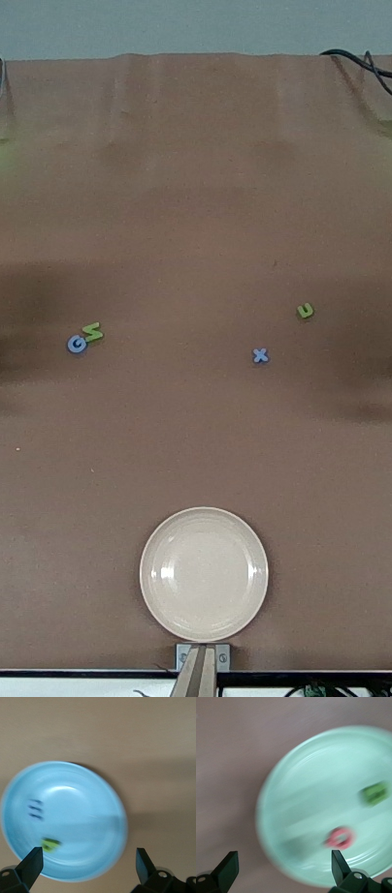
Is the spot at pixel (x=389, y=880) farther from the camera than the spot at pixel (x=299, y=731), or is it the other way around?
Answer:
The spot at pixel (x=299, y=731).
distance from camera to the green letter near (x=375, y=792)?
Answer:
Roughly 7.8 inches.
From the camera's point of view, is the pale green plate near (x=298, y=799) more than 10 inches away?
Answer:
No.
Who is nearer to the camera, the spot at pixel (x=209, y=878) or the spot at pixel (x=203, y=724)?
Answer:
The spot at pixel (x=209, y=878).
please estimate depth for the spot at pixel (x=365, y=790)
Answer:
Roughly 7.8 inches.
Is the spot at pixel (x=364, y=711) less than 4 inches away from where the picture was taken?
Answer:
No.
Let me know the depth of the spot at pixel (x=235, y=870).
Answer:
Roughly 5.6 inches.
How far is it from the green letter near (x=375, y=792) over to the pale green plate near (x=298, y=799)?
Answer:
Roughly 3.8 inches.
